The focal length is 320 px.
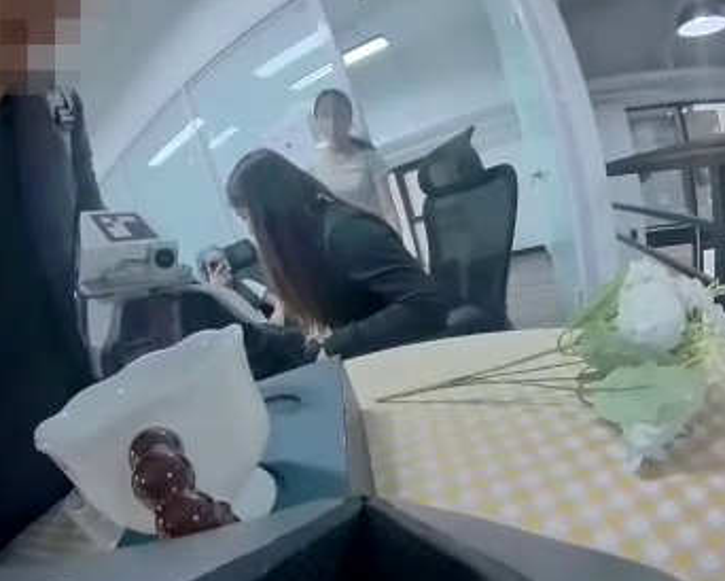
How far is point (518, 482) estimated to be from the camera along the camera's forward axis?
165mm

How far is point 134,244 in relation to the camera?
248 mm

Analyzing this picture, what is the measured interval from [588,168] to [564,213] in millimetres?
250

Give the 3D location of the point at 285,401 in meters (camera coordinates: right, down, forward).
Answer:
(-0.064, 0.090, 0.246)

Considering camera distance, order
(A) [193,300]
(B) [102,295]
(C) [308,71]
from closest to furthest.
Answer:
(B) [102,295] < (A) [193,300] < (C) [308,71]

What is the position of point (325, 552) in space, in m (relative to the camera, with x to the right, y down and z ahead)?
(-0.012, 0.076, 0.074)

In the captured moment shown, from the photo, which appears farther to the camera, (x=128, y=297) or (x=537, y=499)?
(x=128, y=297)

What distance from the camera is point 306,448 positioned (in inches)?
6.72

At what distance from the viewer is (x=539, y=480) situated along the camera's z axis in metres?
0.160

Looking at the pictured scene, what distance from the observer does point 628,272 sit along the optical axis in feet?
0.573

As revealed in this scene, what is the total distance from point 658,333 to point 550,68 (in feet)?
5.162

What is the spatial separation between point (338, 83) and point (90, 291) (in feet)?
6.090

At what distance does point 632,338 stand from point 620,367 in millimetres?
25

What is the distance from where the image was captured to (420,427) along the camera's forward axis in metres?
0.259

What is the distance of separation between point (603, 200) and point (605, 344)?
143.6 centimetres

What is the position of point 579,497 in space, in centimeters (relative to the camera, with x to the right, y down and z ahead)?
(12.6, 11.4, 13.6)

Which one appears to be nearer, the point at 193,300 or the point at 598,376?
the point at 598,376

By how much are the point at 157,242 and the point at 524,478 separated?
0.341 m

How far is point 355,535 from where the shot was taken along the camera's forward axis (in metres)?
0.086

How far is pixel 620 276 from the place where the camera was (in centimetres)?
17.9

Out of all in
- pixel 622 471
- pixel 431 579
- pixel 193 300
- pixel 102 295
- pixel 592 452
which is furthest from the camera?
pixel 193 300

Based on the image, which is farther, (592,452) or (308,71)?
(308,71)

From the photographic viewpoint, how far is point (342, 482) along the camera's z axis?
0.133m
